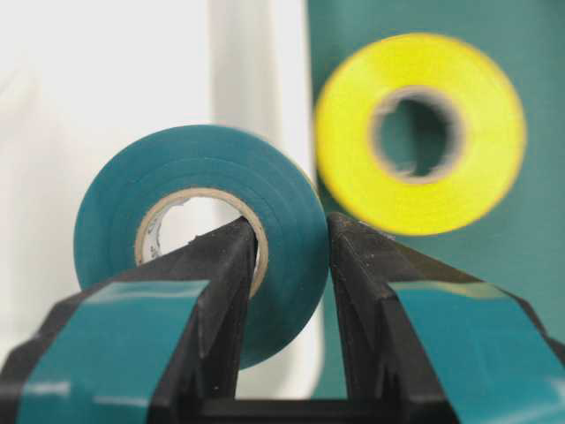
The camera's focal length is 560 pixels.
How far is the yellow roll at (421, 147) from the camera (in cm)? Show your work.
Real size ~ 7.3 cm
Opposite edges: (416, 33), (425, 234)
Apparent size = sqrt((425 - 416)**2 + (234 - 33)**2) = 201 px
Depth = focal length * real size / apparent size = 560 * 7.3 / 201 = 20.3 cm
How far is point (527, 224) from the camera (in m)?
0.219
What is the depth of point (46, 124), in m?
0.231
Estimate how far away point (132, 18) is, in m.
0.228
